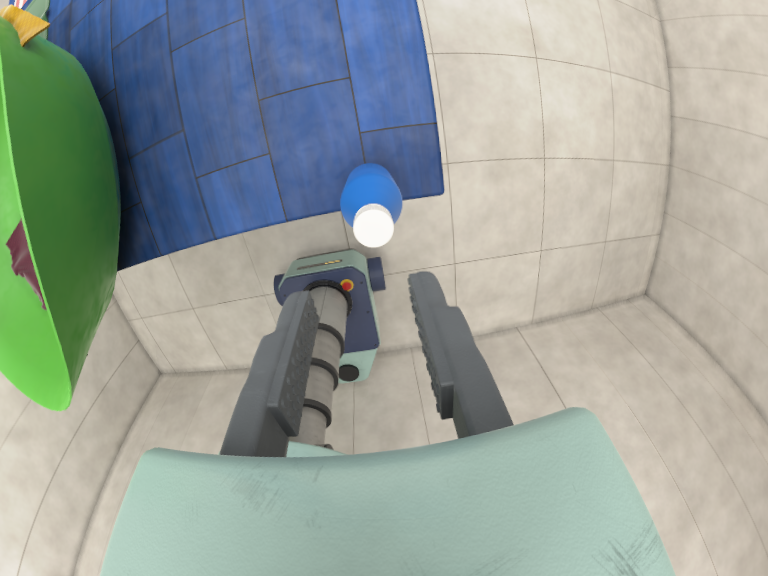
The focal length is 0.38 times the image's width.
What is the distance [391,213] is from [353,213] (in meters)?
0.035

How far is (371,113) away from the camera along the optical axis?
349 millimetres

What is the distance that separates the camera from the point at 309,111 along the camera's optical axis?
341mm

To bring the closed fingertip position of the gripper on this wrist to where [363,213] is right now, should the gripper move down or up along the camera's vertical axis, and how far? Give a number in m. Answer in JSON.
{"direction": "up", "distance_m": 0.055}

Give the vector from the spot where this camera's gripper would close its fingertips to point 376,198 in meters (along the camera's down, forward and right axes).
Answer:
(-0.078, 0.119, 0.003)

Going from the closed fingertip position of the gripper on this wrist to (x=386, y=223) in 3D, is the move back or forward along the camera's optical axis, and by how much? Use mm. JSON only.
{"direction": "forward", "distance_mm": 91}

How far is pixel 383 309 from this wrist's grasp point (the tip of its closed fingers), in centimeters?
126.8

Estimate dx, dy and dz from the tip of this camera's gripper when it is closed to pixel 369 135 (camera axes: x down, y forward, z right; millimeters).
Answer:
(-206, 230, -10)

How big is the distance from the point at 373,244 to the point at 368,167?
0.147 m

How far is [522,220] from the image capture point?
1208mm

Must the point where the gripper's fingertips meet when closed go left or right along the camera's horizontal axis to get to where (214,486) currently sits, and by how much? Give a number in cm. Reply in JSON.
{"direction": "left", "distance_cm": 1.7}

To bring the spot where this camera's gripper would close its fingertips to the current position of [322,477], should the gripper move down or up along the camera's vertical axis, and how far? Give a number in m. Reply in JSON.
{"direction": "down", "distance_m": 0.029}

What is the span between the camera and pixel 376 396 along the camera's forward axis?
1278mm

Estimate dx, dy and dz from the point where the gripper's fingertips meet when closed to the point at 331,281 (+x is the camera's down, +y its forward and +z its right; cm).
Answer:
(-2.1, 89.5, -17.5)

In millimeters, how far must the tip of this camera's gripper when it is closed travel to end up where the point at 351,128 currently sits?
311

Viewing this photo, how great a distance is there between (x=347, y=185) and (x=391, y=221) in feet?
0.300

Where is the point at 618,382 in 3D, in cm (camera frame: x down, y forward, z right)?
(44.3, 102.3, 109.9)

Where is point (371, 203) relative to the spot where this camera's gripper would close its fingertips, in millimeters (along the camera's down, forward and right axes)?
(-71, 113, -1)

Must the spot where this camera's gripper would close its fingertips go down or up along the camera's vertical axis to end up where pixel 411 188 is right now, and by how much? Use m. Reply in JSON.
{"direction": "up", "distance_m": 0.141}

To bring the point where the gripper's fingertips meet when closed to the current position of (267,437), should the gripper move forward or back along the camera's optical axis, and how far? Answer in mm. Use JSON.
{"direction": "back", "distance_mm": 71}
